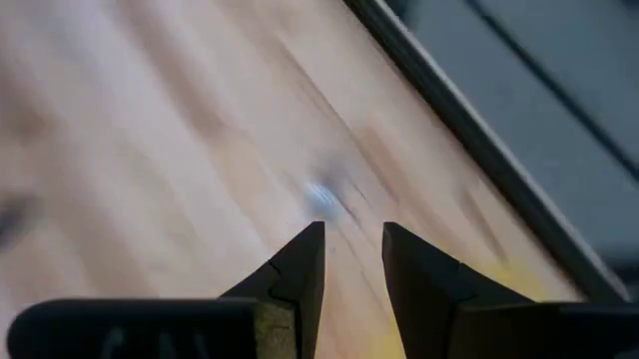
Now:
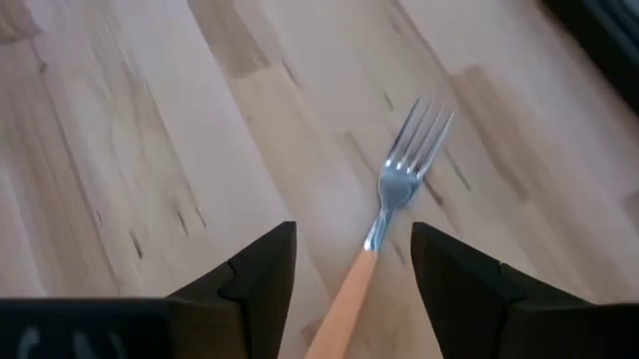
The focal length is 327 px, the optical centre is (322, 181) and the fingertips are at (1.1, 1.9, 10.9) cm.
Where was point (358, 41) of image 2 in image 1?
[282, 102]
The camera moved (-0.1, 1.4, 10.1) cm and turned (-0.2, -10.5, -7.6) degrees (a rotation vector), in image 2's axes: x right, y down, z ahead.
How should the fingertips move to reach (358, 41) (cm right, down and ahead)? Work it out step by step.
Same point in image 1: (282, 102)
Lens distortion: small
Corrected for the turn = (282, 102) rotated by (0.2, 10.5, 7.6) degrees = (353, 100)
Shift in y = 100 − 41 = 59 px
Pixels from centre = 100 − 181 = -81 px
Depth = (focal length × move down − pixels from centre × move ahead) ÷ shift = (327 × 1.4 − (-81) × 10.1) ÷ 59 = (457.8 − (-818.1)) ÷ 59 = 1275.9 ÷ 59 = 21.6 cm
Right of the camera = (x − centre x) × depth ÷ focal length = (358 − 322) × 21.6 ÷ 327 = 2.4 cm
Down from the camera = (y − centre y) × depth ÷ focal length = (41 − 181) × 21.6 ÷ 327 = -9.2 cm
From the fingertips = (right, down, depth) − fingertips = (2.4, -9.2, 21.6) − (1.1, 1.9, 10.9) = (1.3, -11.1, 10.7) cm
Between the fingers? no
